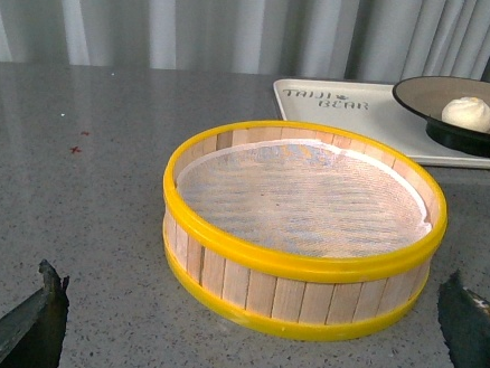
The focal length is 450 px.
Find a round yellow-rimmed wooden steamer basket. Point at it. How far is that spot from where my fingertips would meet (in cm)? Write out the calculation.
Where the fingertips would meet: at (247, 297), depth ~ 10.2 cm
Round yellow-rimmed wooden steamer basket: at (278, 292), depth ~ 28.1 cm
Ahead = object depth - fingertip depth = 28.1 - 10.2 = 17.9 cm
Right of the fingertips ~ 3.5 cm
Down from the fingertips ~ 3.4 cm
Total distance = sqrt(ahead**2 + right**2 + down**2) = sqrt(17.9**2 + 3.5**2 + 3.4**2) = 18.6 cm
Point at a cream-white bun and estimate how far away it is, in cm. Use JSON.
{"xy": [471, 113], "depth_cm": 54.1}
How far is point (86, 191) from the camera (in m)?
0.443
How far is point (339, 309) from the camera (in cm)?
28.4
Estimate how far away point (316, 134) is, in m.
0.443
